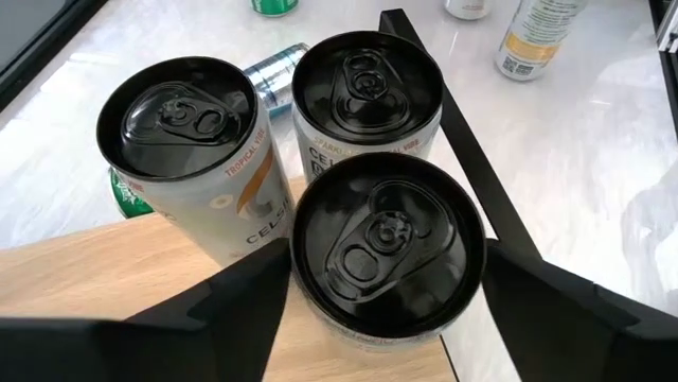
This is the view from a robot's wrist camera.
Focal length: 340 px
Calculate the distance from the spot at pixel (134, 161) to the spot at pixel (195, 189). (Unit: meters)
0.021 m
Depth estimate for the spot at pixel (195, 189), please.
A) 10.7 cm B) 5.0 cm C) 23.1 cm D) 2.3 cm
A
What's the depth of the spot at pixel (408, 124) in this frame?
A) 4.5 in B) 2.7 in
A
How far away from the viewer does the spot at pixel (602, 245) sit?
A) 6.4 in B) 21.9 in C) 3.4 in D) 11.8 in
D
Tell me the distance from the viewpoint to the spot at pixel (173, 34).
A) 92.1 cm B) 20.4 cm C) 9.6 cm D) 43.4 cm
D
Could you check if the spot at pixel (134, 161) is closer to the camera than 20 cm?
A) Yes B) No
A
